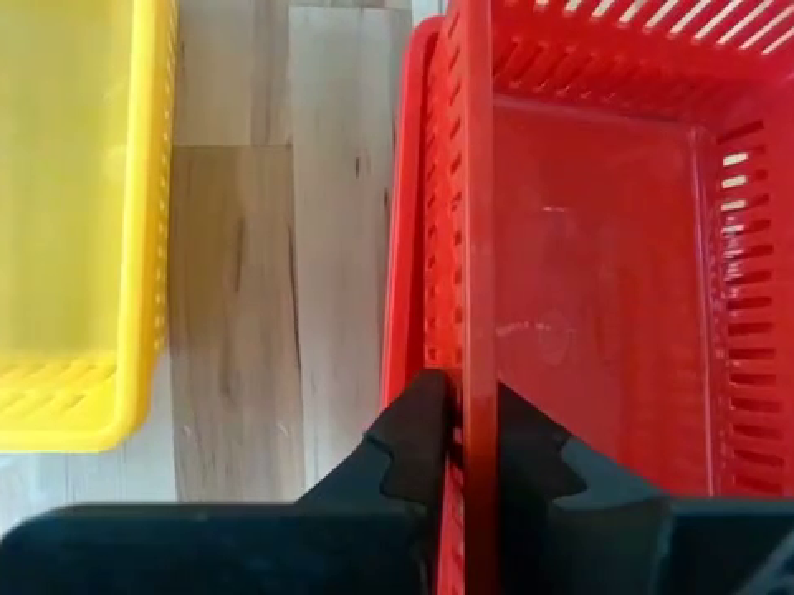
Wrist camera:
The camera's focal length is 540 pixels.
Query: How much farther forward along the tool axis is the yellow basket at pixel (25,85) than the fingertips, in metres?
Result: about 0.093 metres
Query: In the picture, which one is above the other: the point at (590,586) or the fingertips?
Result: the fingertips
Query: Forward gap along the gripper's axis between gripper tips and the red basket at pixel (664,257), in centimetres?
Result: about 8.8 centimetres
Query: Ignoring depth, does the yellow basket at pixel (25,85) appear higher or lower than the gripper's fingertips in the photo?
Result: higher
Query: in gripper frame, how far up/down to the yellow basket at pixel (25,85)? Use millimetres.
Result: up 63 millimetres
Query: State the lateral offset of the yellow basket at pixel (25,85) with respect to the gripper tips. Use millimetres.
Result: left 138 millimetres
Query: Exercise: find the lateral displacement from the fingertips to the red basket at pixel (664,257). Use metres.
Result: right 0.080 metres
